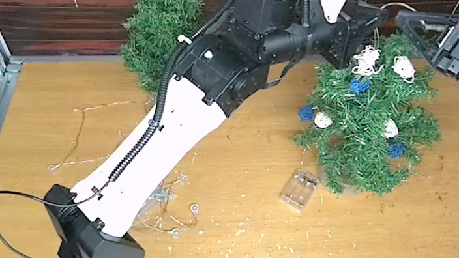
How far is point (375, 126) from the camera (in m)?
0.778
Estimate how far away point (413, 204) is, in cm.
97.1
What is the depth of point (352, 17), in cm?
56.1
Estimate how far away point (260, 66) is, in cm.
52.4
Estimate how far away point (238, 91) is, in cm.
51.2
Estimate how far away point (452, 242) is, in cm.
91.8
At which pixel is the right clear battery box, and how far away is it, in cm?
(300, 186), 98.4 cm
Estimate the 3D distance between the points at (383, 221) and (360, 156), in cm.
25.5
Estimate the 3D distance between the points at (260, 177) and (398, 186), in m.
0.281
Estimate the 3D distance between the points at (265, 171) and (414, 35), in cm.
49.8
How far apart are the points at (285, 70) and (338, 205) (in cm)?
45.7
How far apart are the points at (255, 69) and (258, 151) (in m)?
0.555
